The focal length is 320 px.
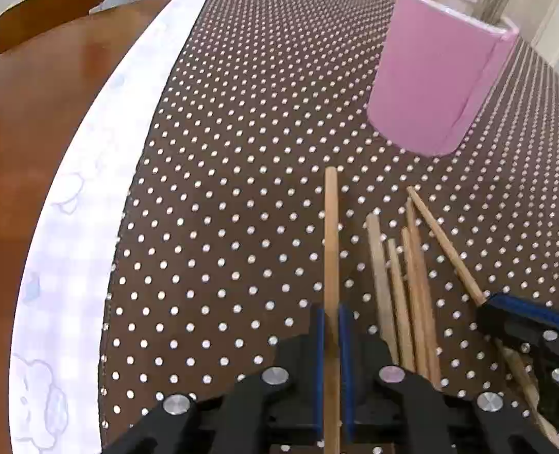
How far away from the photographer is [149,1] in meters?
0.41

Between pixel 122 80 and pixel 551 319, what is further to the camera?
pixel 122 80

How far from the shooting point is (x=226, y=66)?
0.27 meters

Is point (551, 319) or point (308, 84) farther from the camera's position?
point (308, 84)

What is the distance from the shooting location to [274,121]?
22.6cm

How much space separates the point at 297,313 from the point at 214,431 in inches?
3.62

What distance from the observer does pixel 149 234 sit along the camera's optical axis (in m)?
0.18

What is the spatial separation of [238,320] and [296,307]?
0.098 feet

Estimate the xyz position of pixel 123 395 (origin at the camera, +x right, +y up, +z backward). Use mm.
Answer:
(-82, -82, -129)

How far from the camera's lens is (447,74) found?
15.4 centimetres

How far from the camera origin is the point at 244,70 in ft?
0.86

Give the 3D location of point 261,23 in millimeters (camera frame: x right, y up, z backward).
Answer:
(-30, 242, -322)

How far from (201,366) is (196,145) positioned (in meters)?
0.14

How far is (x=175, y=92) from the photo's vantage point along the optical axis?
247 mm

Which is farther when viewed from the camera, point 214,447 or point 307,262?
point 307,262

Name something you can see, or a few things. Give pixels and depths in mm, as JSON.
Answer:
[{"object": "chopstick", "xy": [332, 239], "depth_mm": 152}]

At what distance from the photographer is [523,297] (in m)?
0.15

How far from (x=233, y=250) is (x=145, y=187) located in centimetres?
7.8
